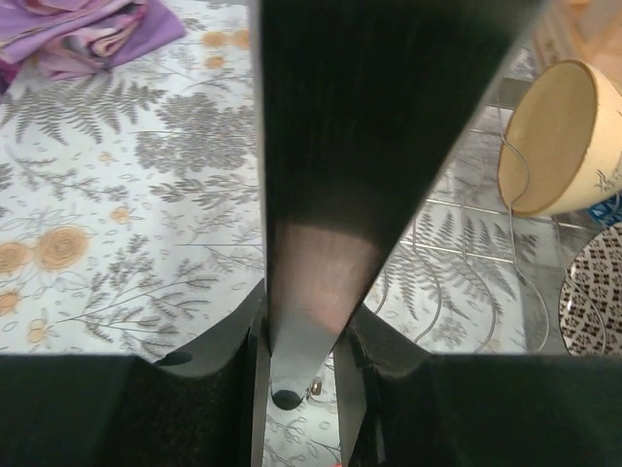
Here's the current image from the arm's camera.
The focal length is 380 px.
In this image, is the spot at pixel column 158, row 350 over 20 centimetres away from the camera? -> Yes
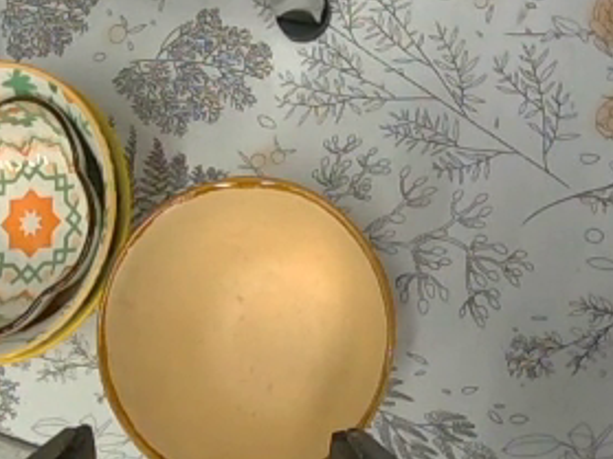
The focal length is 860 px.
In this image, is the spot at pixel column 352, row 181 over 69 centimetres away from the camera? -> No
